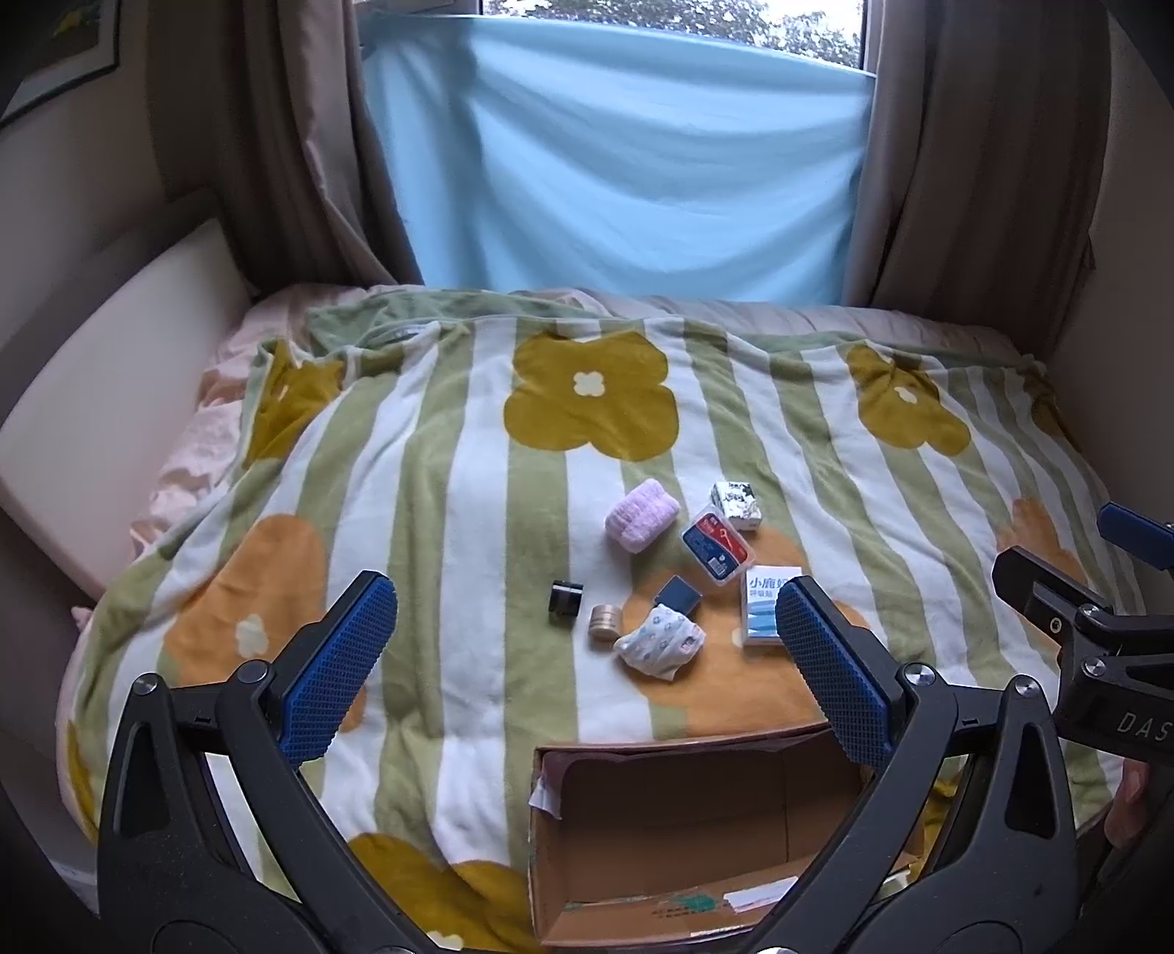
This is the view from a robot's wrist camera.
> I'm trying to tell which is farther from the camera, the light blue sheet at pixel (621, 160) or the striped flower blanket at pixel (450, 442).
the light blue sheet
> need width of the pink towel roll at pixel (646, 511)
Use cm.
8.0 cm
> In three-dimensional space, how far apart are the light blue sheet at pixel (621, 160) and the striped flower blanket at pixel (450, 442), in cm?
71.0 cm
